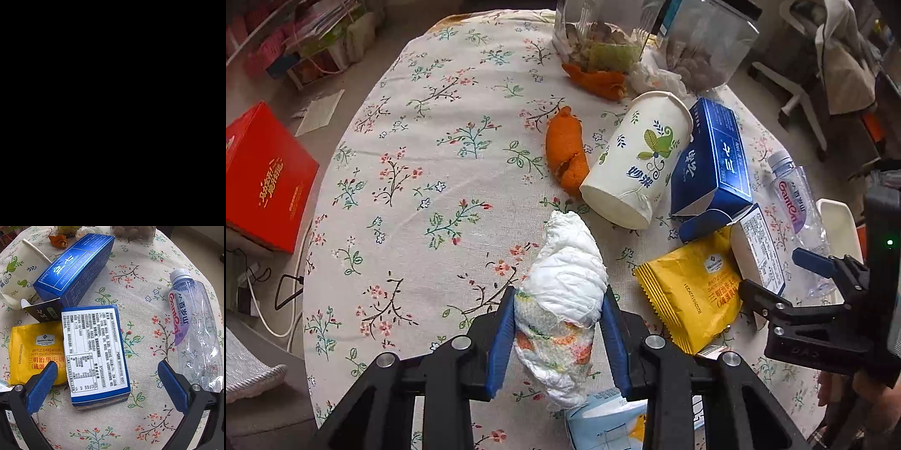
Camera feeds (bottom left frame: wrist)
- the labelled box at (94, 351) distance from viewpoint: 4.2 in
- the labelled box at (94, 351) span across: 2.1 in
